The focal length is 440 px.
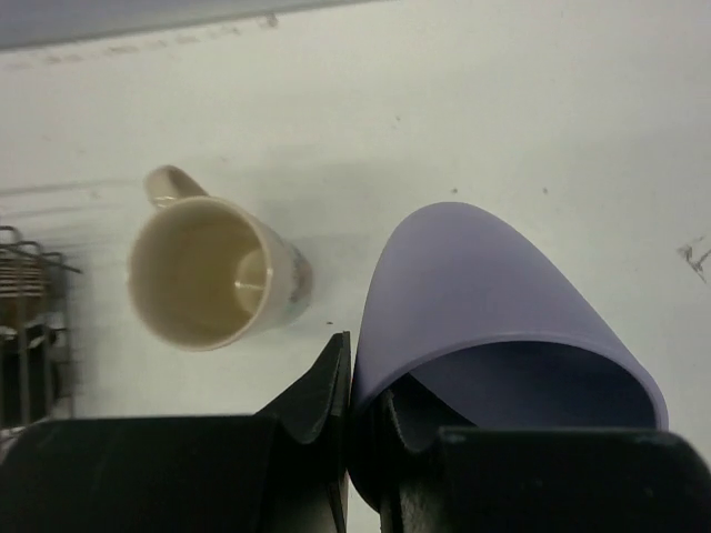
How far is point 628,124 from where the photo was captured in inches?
14.23

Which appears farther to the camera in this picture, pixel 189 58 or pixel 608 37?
pixel 189 58

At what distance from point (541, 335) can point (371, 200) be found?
0.305 meters

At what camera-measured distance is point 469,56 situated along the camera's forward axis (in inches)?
15.00

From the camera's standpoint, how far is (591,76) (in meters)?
0.368

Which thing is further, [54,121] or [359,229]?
[54,121]

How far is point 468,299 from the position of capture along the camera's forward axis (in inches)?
4.17

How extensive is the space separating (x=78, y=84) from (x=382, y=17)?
30.5 cm

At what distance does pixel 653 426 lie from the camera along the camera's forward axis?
3.85 inches

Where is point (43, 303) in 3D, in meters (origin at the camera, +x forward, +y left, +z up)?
(0.378, 0.281, -0.027)

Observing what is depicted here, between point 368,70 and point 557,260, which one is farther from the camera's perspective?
point 368,70

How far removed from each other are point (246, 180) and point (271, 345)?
0.498 ft

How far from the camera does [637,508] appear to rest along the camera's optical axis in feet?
0.097

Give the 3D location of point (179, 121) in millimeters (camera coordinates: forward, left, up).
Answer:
(411, 175, 144)

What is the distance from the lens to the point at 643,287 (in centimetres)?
35.2

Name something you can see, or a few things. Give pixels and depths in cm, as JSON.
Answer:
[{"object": "lavender tumbler", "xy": [500, 301], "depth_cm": 10.3}]

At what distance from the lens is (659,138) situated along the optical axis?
0.358m

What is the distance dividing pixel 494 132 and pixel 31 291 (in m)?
0.418
